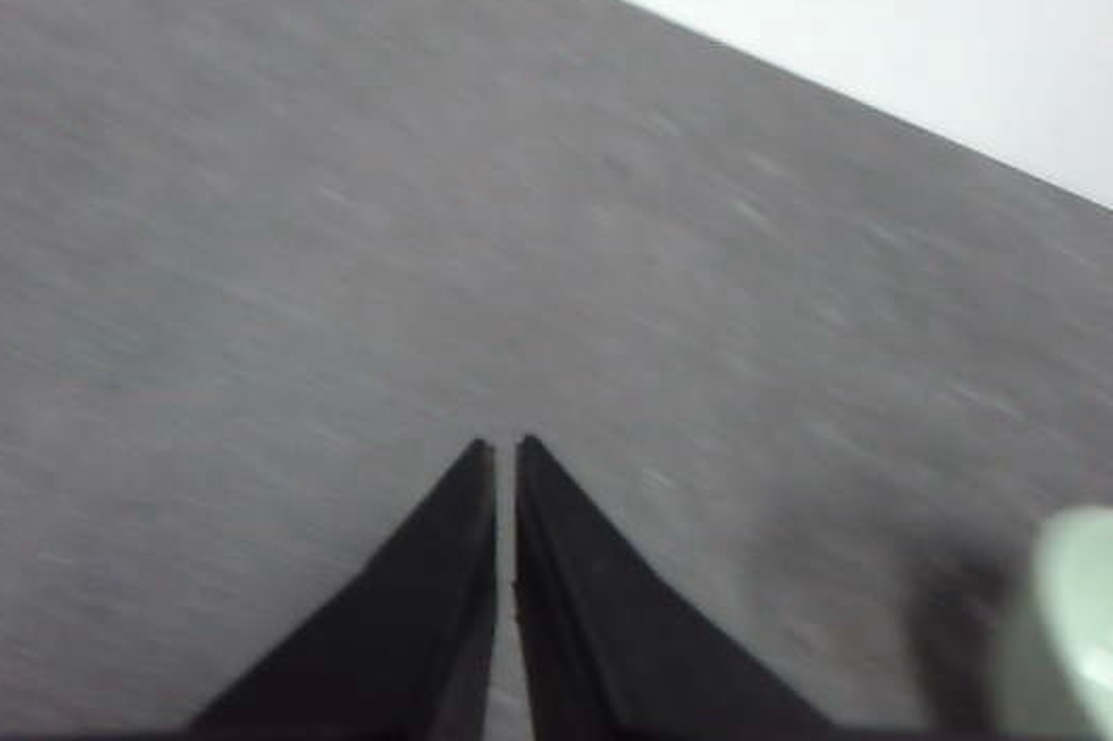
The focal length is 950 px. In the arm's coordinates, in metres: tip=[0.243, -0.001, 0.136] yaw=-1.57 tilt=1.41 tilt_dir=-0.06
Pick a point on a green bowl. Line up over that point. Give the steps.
Green bowl: pixel (1076, 668)
Spot straight below the gripper: below the image
Error right in the image ≈ 0.169 m
Error up in the image ≈ 0.055 m
Image right, in the arm's axes = (cos(yaw), sin(yaw)) = (cos(-1.57), sin(-1.57)) = (0.001, -1.000)
Image up, in the arm's axes = (-sin(yaw), cos(yaw)) = (1.000, 0.001)
Move = error right × image right + error up × image up = 0.169 × (0.001, -1.000) + 0.055 × (1.000, 0.001) = (0.055, -0.169) m
Goal = tip + move = (0.243, -0.001) + (0.055, -0.169) = (0.298, -0.170) m
Length of the move = √(0.055² + (-0.169)²) = 0.178 m
Lined up before moving (within 0.02 m)? 0.178 ≥ 0.02, so no
